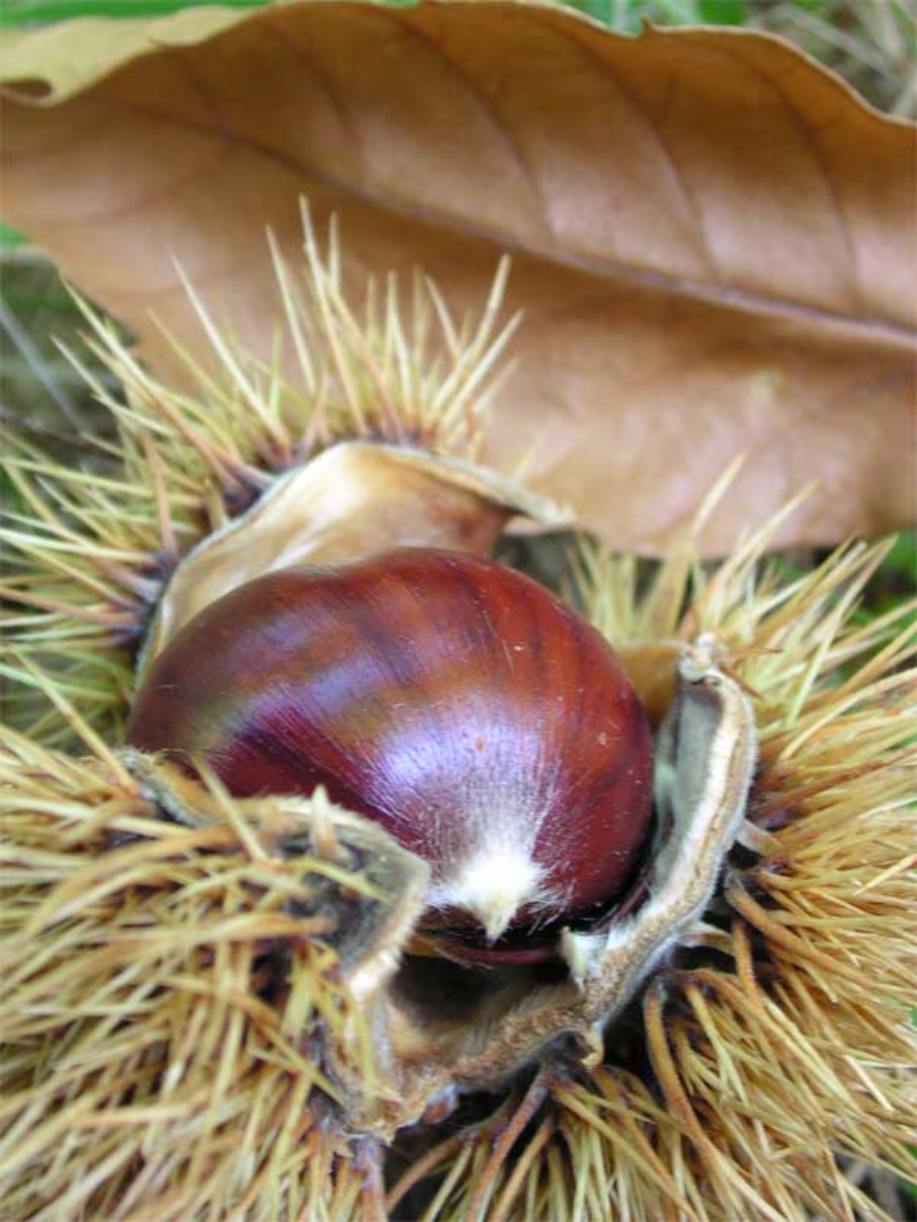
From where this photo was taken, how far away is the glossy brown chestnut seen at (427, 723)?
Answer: ~10.1 cm
